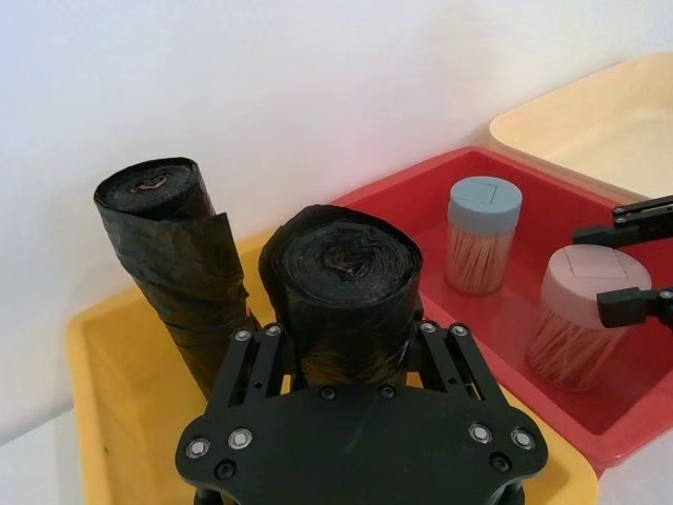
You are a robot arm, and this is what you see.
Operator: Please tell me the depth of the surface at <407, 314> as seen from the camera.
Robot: 5.6 inches
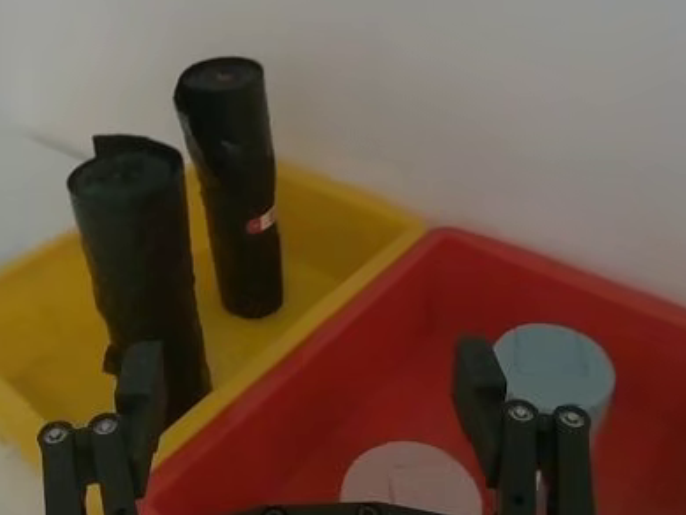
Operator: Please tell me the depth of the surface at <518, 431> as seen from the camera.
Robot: 5.9 inches
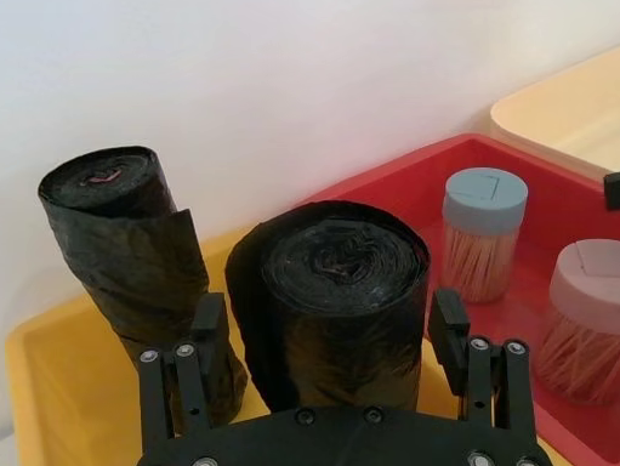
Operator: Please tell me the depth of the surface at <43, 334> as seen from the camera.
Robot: 10.4 inches
